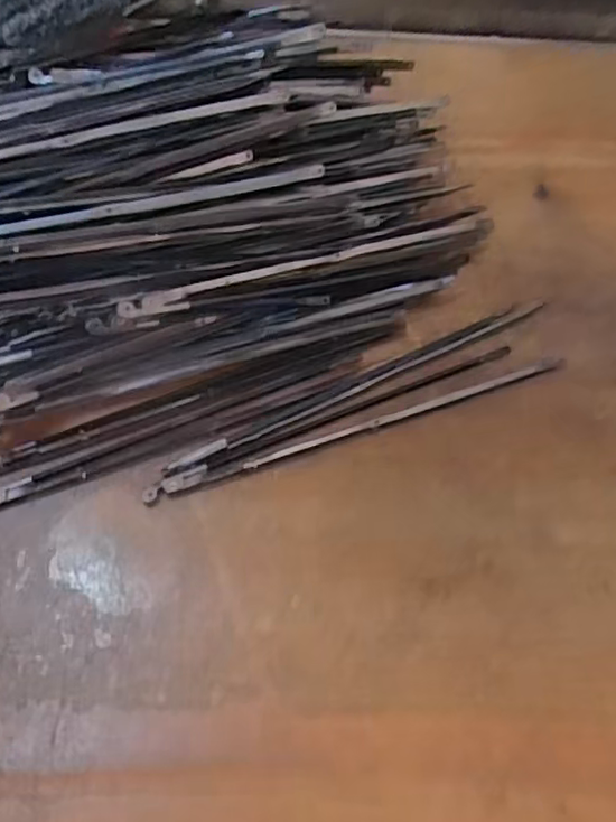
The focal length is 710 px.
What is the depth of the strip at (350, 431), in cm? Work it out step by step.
Edge pixels: (141, 497), (561, 360)
Real size ≈ 18.1 cm
Apparent size = √((561 - 141)² + (497 - 360)²) = 442 px
Depth = focal length × real size / apparent size = 710 × 18.1 / 442 = 29.1 cm
